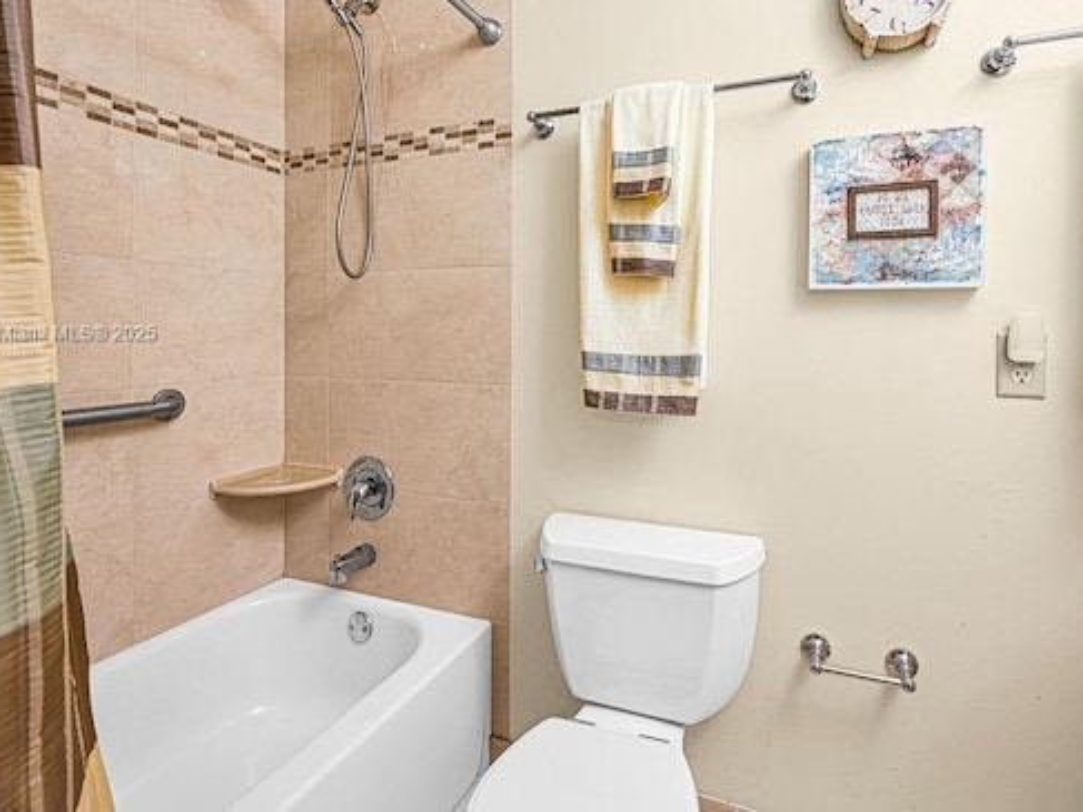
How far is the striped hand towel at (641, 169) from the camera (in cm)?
121.8
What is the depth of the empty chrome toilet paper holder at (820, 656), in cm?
116.0
